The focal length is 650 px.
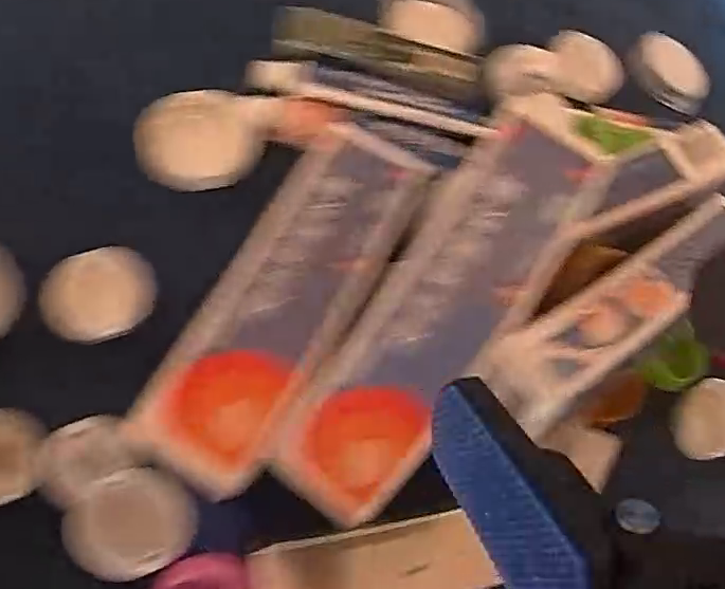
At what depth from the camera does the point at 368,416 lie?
184 millimetres

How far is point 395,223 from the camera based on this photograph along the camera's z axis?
0.219 meters

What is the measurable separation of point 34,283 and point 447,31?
0.204 m

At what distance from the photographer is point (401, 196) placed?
0.731 feet

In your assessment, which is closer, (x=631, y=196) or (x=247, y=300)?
(x=247, y=300)

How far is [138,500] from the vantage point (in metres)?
0.178

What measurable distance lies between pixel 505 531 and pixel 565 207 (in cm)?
11.8

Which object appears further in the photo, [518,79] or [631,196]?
[518,79]

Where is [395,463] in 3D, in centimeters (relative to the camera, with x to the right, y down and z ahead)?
(1.1, 4.8, 18.2)

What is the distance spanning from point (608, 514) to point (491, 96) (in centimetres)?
21.7

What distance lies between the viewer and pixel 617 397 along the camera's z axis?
222 mm

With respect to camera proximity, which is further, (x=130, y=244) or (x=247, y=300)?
(x=130, y=244)

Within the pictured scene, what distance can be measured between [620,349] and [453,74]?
0.131m

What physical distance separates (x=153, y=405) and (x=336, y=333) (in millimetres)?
58

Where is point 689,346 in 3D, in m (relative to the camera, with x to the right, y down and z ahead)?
(0.132, 0.024, 0.236)

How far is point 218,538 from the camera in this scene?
0.185 meters

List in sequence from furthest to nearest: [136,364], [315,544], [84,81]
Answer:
1. [84,81]
2. [136,364]
3. [315,544]

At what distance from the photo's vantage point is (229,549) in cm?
18.4

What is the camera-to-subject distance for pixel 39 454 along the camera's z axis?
185 millimetres

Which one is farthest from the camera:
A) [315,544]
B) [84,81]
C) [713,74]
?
[713,74]

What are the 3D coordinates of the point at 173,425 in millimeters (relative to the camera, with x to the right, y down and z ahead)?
(-52, 38, 177)

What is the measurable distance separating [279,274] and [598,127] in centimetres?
15.2

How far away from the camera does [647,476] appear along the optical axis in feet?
0.734
